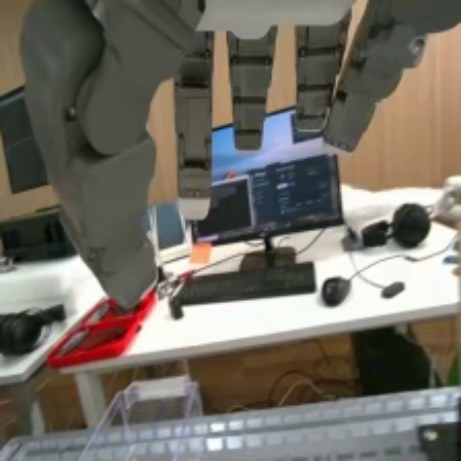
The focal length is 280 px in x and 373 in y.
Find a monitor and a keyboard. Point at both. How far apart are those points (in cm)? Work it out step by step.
Monitor: at (291, 184), depth ≈ 96.1 cm
Keyboard: at (291, 278), depth ≈ 83.4 cm
Difference in the image plane ≈ 22.8 cm
Depth difference = 96.1 − 83.4 = 12.7 cm
Distance = √(difference in the image plane² + depth difference²) = √(22.8² + 12.7²) = 26.1 cm
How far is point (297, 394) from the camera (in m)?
1.591
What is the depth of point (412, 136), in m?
2.292
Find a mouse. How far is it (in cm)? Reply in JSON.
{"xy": [334, 291], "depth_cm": 69.4}
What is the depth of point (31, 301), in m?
0.971
